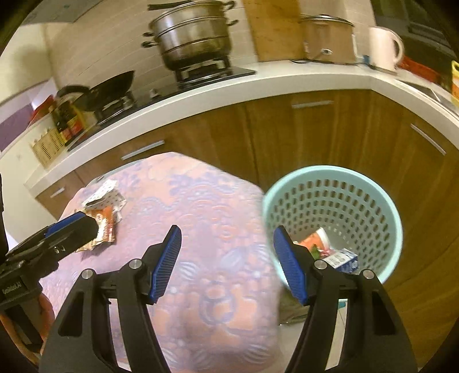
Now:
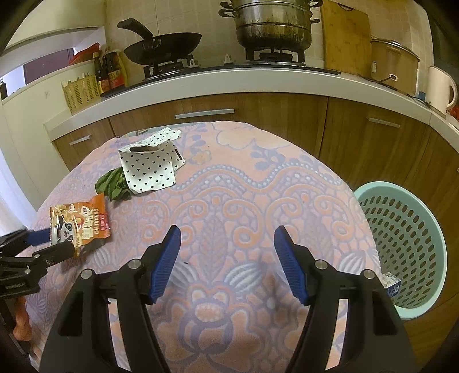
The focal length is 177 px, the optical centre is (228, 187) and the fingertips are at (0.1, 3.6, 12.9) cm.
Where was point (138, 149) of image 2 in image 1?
[92, 203]
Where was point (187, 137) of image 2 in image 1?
[128, 177]
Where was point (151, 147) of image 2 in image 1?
[99, 199]
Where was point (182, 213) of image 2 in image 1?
[126, 239]
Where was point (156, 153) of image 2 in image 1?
[106, 200]
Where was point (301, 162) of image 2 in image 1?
[203, 180]
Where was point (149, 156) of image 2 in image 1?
[102, 203]
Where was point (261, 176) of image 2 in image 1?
[172, 200]
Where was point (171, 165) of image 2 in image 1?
[117, 206]
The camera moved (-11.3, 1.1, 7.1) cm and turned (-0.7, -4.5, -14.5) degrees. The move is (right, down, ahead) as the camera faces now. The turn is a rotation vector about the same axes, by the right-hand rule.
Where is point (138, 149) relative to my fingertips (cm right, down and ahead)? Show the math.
In image 1: (92, 203)
Lens distortion: too large to triangulate
Estimated depth ≈ 19.8 cm
Right of the camera ≈ -11.3 cm
Down from the camera ≈ -4.7 cm
From the fingertips = (right, down, depth) - fingertips = (-11.3, -4.7, 19.8) - (0.1, 3.6, 12.9) = (-11.4, -8.3, 6.9) cm
Would closing now pinch that exact spot? no
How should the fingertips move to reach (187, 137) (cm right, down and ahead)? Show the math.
In image 1: (128, 177)
Lens distortion: too large to triangulate
Estimated depth ≈ 30.9 cm
Right of the camera ≈ -7.5 cm
Down from the camera ≈ -9.2 cm
From the fingertips = (right, down, depth) - fingertips = (-7.5, -9.2, 30.9) - (0.1, 3.6, 12.9) = (-7.6, -12.8, 18.0) cm
Would closing now pinch that exact spot? no
